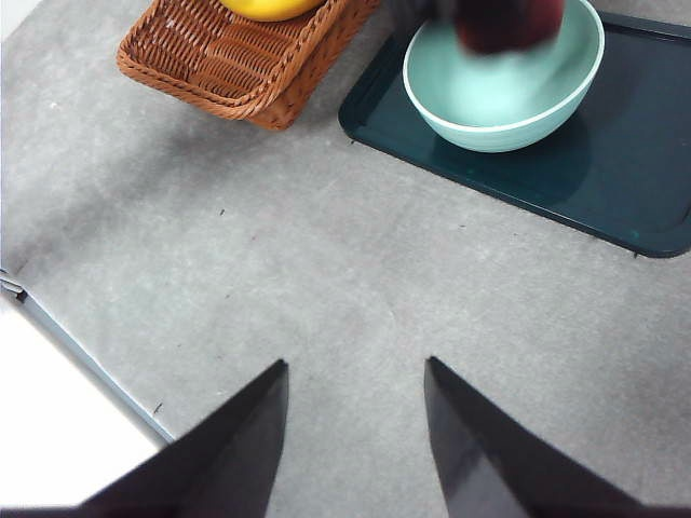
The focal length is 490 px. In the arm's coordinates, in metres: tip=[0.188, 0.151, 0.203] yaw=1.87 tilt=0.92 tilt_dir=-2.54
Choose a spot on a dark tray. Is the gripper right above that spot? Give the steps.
Dark tray: at (610, 177)
Going straight down, the gripper lands at: (470, 456)
Error right in the image ≈ 0.105 m
Error up in the image ≈ 0.159 m
Image right, in the arm's axes = (cos(yaw), sin(yaw)) = (cos(1.87), sin(1.87)) = (-0.295, 0.956)
Image up, in the arm's axes = (-sin(yaw), cos(yaw)) = (-0.956, -0.295)
Move = error right × image right + error up × image up = 0.105 × (-0.295, 0.956) + 0.159 × (-0.956, -0.295) = (-0.183, 0.053) m
Target = tip + move = (0.188, 0.151) + (-0.183, 0.053) = (0.005, 0.204) m
Distance to move = √((-0.183)² + 0.053²) = 0.191 m
Lined up (within 0.02 m)? 0.191 ≥ 0.02, so no
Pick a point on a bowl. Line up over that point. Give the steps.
Bowl: at (495, 103)
Going straight down, the gripper lands at: (470, 456)
Error right in the image ≈ 0.044 m
Error up in the image ≈ 0.235 m
Image right, in the arm's axes = (cos(yaw), sin(yaw)) = (cos(1.87), sin(1.87)) = (-0.295, 0.956)
Image up, in the arm's axes = (-sin(yaw), cos(yaw)) = (-0.956, -0.295)
Move = error right × image right + error up × image up = 0.044 × (-0.295, 0.956) + 0.235 × (-0.956, -0.295) = (-0.238, -0.027) m
Target = tip + move = (0.188, 0.151) + (-0.238, -0.027) = (-0.050, 0.124) m
Distance to move = √((-0.238)² + (-0.027)²) = 0.240 m
Lined up before moving (within 0.02 m)? 0.240 ≥ 0.02, so no
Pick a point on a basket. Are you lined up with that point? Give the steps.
Basket: at (231, 65)
Going straight down, the gripper lands at: (470, 456)
Error right in the image ≈ -0.181 m
Error up in the image ≈ 0.344 m
Image right, in the arm's axes = (cos(yaw), sin(yaw)) = (cos(1.87), sin(1.87)) = (-0.295, 0.956)
Image up, in the arm's axes = (-sin(yaw), cos(yaw)) = (-0.956, -0.295)
Move = error right × image right + error up × image up = -0.181 × (-0.295, 0.956) + 0.344 × (-0.956, -0.295) = (-0.275, -0.275) m
Target = tip + move = (0.188, 0.151) + (-0.275, -0.275) = (-0.087, -0.124) m
Distance to move = √((-0.275)² + (-0.275)²) = 0.389 m
Lined up (within 0.02 m)? 0.389 ≥ 0.02, so no
